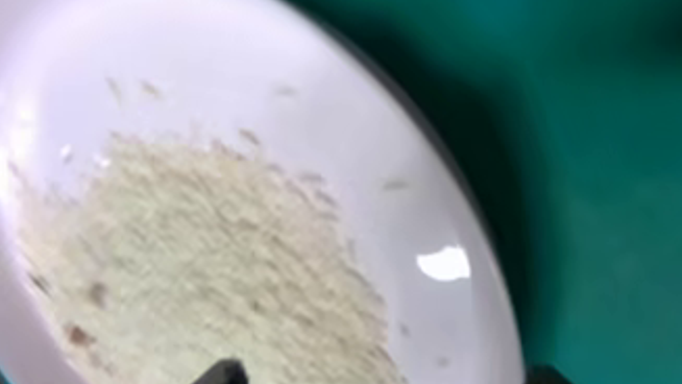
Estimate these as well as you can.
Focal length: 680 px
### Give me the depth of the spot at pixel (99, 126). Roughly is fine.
0.18 m.

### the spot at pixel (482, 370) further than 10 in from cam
nope

